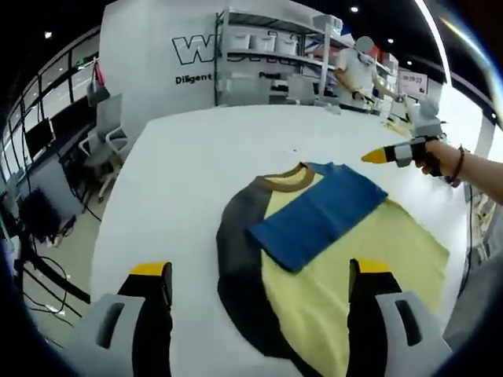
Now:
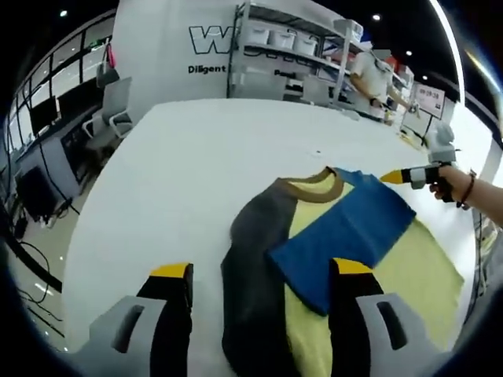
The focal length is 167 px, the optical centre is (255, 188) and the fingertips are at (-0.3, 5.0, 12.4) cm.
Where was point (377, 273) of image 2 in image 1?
[340, 246]
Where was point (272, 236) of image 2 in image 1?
[251, 218]
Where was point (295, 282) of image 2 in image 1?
[269, 248]
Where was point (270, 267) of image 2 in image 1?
[250, 238]
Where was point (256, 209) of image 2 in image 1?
[239, 200]
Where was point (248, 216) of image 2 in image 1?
[234, 206]
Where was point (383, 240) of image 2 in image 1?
[349, 218]
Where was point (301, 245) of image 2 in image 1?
[274, 223]
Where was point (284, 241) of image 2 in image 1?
[260, 221]
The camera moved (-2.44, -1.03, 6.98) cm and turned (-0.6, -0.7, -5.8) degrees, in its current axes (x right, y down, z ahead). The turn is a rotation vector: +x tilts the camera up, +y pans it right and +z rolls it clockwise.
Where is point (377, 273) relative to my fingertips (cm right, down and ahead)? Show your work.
In image 1: (340, 246)
Lens distortion: too large to triangulate
Estimated depth: about 14.1 cm
Right of the camera: about 14.8 cm
Down from the camera: about 10.3 cm
Offset = (right, down, depth) - fingertips = (14.8, 10.3, 14.1) - (-0.3, 5.0, 12.4) = (15.1, 5.3, 1.7) cm
Would the fingertips close on that exact spot? no
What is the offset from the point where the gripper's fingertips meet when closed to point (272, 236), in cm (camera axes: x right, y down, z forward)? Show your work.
In image 1: (251, 218)
Lens distortion: small
Corrected for the turn = (251, 218) rotated by (0.6, 0.7, 5.8) degrees = (250, 216)
Parallax in x = 250 - 272 = -22 px
Pixels from centre = 250 - 255 = -5 px
Depth = (focal length * move right - pixels from centre * move ahead) / parallax = (167 * (-2.44) - (-5) * 6.98) / (-22) = (-407.48 - (-34.9)) / (-22) = -372.58 / (-22) = 16.9 cm
Right of the camera: about 1.8 cm
Down from the camera: about 5.0 cm
Offset = (right, down, depth) - fingertips = (1.8, 5.0, 16.9) - (-0.3, 5.0, 12.4) = (2.1, 0.0, 4.5) cm
Would the fingertips close on that exact spot? no
